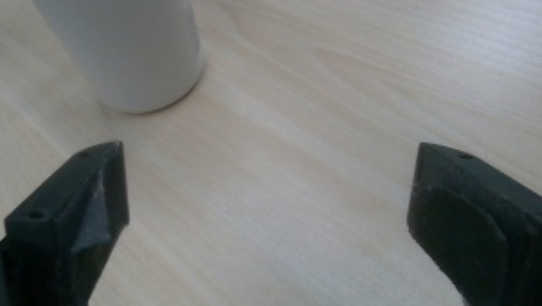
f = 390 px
| camera range to point (400, 211) | 17.8 centimeters. |
| depth to point (366, 207) | 17.9 centimeters. |
| distance from camera to point (51, 148) | 21.2 centimeters. |
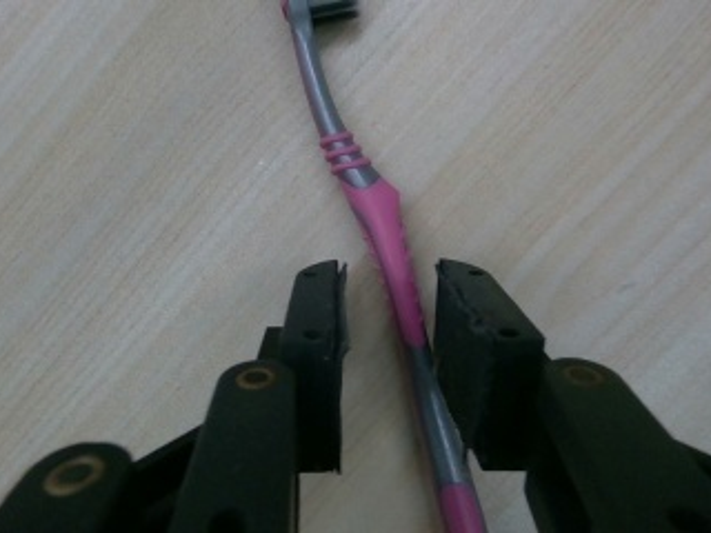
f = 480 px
| camera range to point (178, 165) | 12.2 centimeters. |
| depth to point (265, 514) | 4.8 centimeters. |
| distance from camera to point (489, 303) | 7.9 centimeters. |
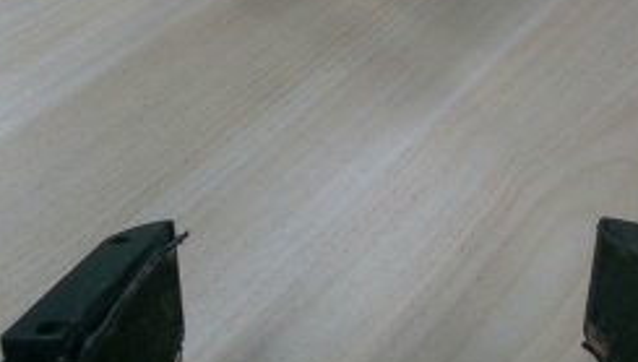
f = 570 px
| camera range to point (102, 339) | 6.9 centimeters. |
| depth to point (19, 149) | 15.2 centimeters. |
| distance from camera to point (162, 191) | 14.6 centimeters. |
